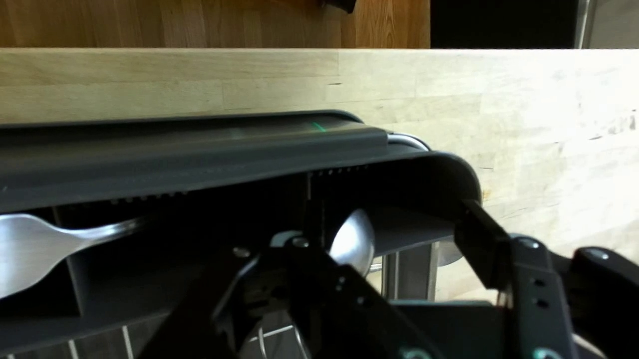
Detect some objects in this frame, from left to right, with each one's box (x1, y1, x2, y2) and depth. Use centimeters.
- silver spoon: [0, 214, 150, 298]; 11.8 cm
- silver spoon: [329, 209, 375, 277]; 19.0 cm

